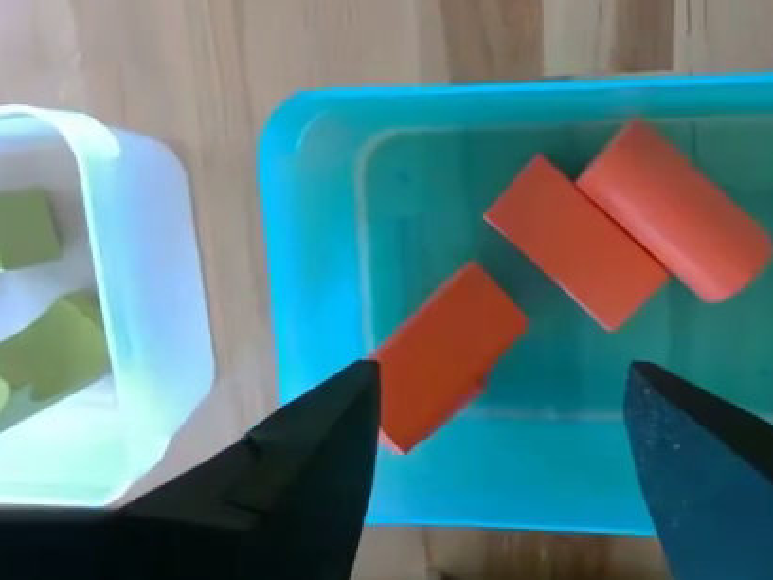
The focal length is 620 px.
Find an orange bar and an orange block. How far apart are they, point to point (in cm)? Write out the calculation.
Orange bar: at (442, 349), depth ≈ 19.9 cm
Orange block: at (542, 215), depth ≈ 20.4 cm
Difference across the image ≈ 5.5 cm
Depth difference = 20.4 − 19.9 = 0.5 cm
Straight-line distance = √(difference across the image² + depth difference²) = √(5.5² + 0.5²) = 5.5 cm
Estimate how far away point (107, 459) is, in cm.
24.8
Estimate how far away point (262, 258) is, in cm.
24.5
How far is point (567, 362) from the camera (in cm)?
23.6
